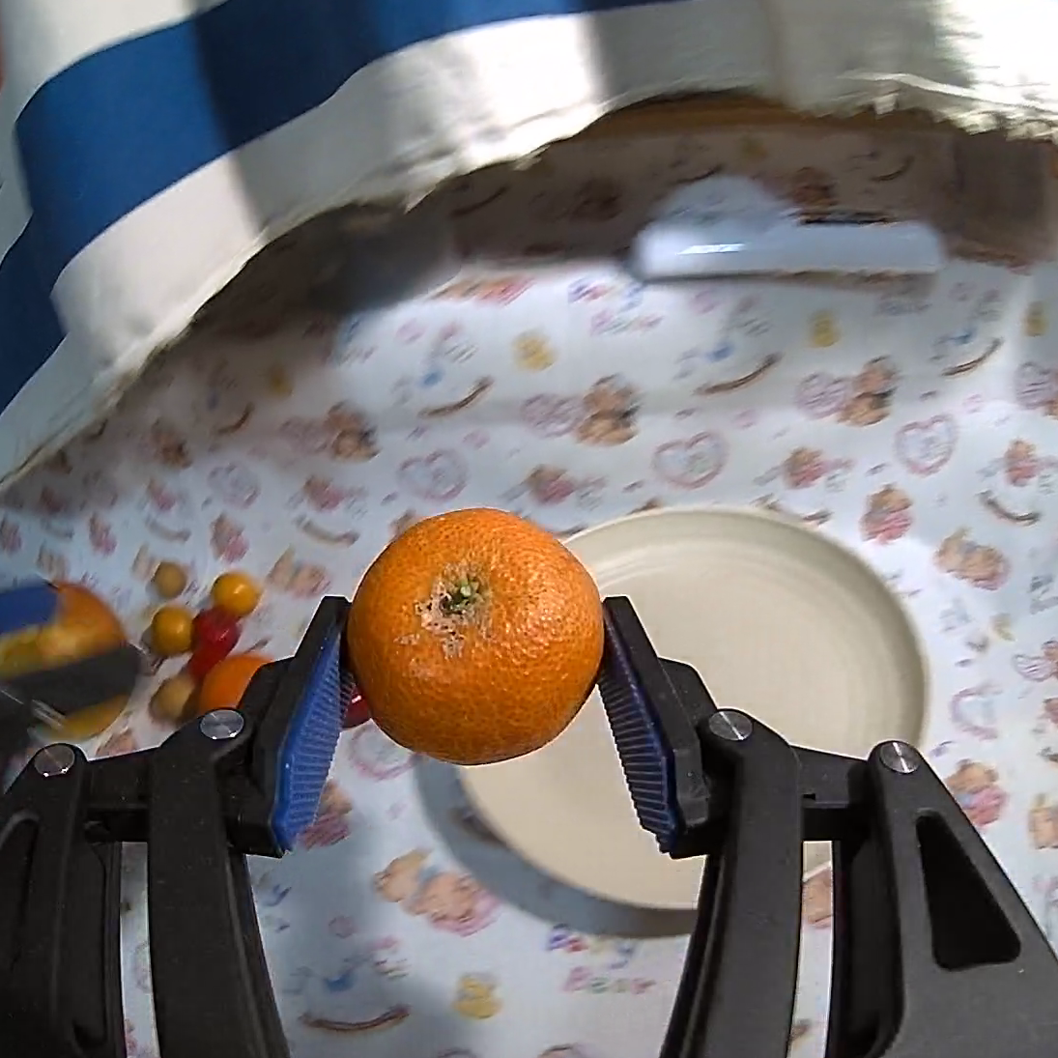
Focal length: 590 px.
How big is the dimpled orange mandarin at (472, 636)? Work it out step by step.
Physical span ≈ 4.8 cm
Endpoints: (357, 586), (593, 689)
Apparent span = √((593 − 357)² + (689 − 586)²) = 257 px
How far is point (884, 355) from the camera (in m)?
0.23
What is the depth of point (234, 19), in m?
0.18
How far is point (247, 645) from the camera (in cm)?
30.8
